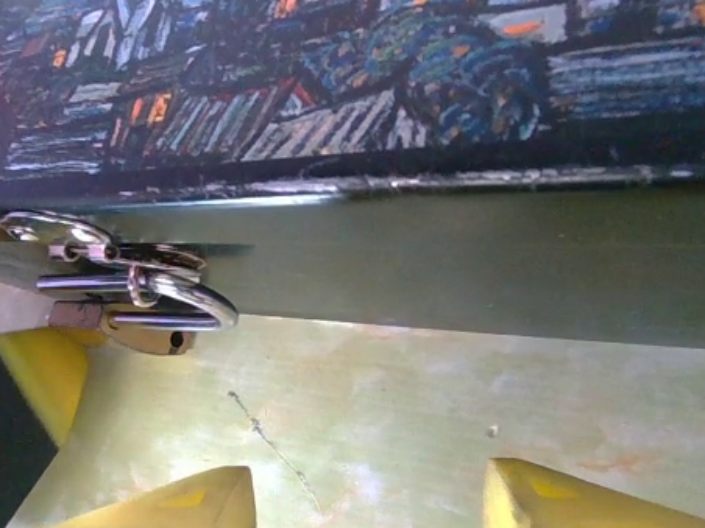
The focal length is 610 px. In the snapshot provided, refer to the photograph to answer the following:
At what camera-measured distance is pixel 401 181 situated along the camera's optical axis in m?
0.066

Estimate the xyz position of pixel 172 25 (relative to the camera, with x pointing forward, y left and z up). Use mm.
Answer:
(93, 28, 37)

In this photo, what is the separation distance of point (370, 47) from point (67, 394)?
14.2 centimetres

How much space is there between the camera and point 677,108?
0.055 meters

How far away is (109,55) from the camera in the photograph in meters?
0.098

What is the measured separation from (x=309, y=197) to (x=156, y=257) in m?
0.052

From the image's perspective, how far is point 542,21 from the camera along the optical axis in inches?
2.53

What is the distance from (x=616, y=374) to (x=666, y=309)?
0.112 ft

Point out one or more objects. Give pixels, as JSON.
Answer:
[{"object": "painted tin", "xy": [478, 254]}]

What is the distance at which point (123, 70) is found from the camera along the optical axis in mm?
95

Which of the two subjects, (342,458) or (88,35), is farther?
(342,458)

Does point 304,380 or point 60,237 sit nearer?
point 60,237

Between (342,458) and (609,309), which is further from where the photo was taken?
(342,458)

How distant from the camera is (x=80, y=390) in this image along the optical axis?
17.9 centimetres

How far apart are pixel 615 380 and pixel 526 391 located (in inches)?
0.73

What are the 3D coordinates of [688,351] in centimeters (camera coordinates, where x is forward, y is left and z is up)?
(12.1, -6.8, -1.8)

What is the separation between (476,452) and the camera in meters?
0.134

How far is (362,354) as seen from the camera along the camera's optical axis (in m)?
0.155
